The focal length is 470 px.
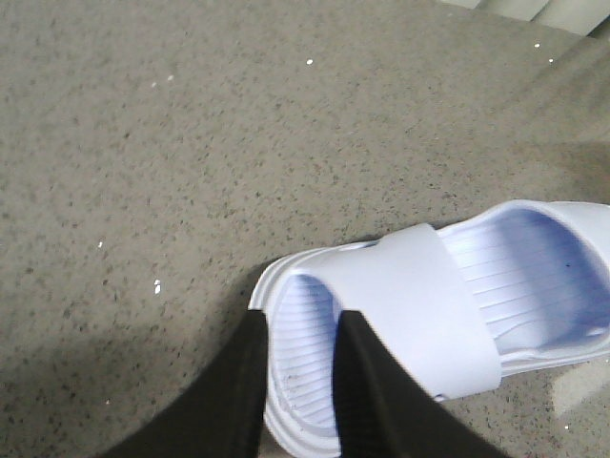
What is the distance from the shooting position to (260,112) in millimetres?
324

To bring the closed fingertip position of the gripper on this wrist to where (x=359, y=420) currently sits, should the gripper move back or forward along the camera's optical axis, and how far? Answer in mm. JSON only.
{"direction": "back", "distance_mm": 46}

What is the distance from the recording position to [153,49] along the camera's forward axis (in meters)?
0.304

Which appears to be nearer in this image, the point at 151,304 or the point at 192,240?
the point at 151,304

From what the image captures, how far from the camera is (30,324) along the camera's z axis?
19.9 cm

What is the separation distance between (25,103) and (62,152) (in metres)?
0.033

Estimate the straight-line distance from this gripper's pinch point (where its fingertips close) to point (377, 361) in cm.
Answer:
3.1

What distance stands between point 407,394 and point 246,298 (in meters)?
0.180

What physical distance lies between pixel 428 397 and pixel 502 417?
0.260 meters

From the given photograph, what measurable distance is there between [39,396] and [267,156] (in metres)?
0.181

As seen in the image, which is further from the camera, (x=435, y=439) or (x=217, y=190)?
(x=217, y=190)

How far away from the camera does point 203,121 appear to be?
0.296m

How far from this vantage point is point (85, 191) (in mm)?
238

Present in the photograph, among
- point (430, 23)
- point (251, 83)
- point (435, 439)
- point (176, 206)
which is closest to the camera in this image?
point (435, 439)

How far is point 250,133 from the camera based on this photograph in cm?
31.0

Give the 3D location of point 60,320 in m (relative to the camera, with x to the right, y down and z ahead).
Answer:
(-0.106, 0.048, 0.205)

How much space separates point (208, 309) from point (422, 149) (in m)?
0.237

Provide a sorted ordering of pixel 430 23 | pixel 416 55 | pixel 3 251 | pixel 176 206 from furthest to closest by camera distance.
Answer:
1. pixel 430 23
2. pixel 416 55
3. pixel 176 206
4. pixel 3 251

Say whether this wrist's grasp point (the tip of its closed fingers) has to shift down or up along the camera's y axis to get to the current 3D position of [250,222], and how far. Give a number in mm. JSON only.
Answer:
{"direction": "up", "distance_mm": 26}

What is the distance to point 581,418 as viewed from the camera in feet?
1.077

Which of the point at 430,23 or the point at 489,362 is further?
the point at 430,23

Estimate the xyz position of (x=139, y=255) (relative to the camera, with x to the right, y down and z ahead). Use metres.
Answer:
(-0.083, 0.022, 0.235)

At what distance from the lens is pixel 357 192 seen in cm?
33.2

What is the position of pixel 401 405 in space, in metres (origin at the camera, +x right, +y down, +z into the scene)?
(0.015, 0.031, 0.075)

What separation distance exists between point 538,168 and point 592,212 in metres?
0.200

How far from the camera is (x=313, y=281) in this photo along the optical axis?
0.233m

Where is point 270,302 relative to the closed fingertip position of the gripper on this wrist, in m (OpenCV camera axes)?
(-0.016, 0.010, 0.100)
